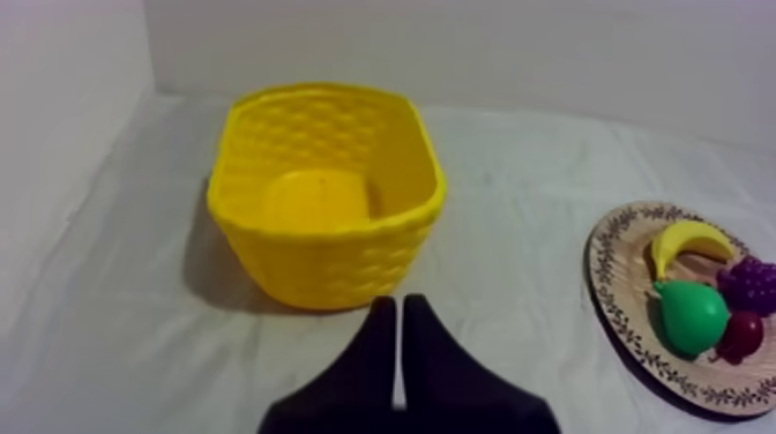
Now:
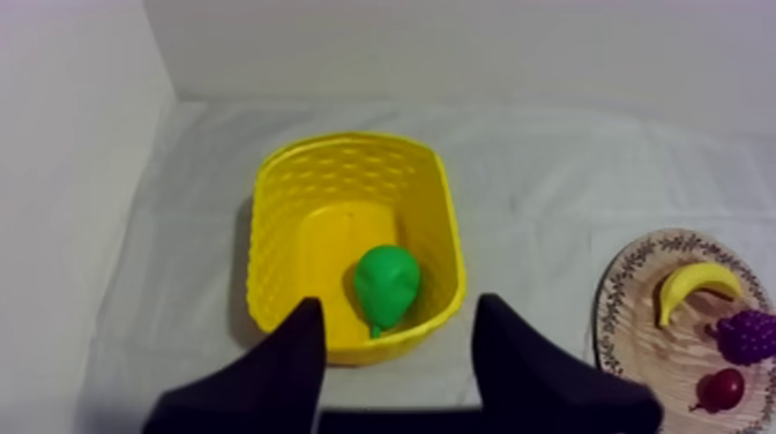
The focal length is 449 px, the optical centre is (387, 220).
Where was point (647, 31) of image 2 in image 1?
[603, 28]
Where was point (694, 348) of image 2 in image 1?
hidden
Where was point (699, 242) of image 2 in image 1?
[680, 213]
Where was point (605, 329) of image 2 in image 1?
[601, 280]
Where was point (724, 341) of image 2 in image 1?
[728, 291]
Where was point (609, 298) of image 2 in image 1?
[599, 254]
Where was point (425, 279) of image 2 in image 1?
hidden
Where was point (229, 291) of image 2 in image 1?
[187, 243]
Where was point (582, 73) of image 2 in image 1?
[546, 73]
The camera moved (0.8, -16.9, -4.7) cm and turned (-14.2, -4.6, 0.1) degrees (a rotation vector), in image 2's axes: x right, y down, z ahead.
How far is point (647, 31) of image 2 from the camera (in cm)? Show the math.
In image 1: (603, 28)
Lens distortion: too large to triangulate
Depth by eye: about 53.4 cm
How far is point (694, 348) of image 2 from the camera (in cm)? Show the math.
In image 1: hidden, so can't triangulate
Depth by eye: about 45.0 cm
